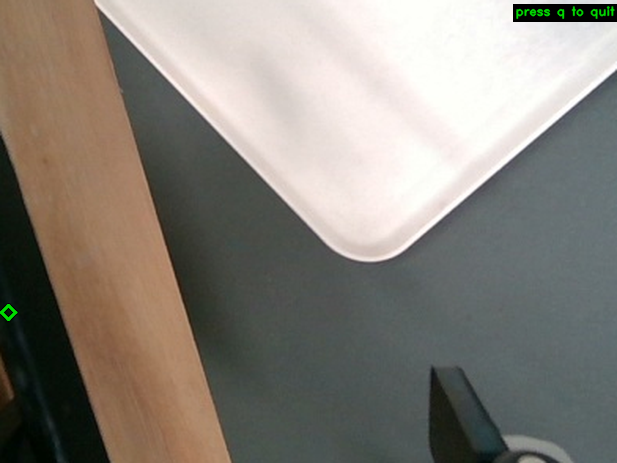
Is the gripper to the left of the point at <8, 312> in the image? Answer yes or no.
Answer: No.
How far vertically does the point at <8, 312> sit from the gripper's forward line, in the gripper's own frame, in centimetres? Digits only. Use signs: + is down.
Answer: -3.4
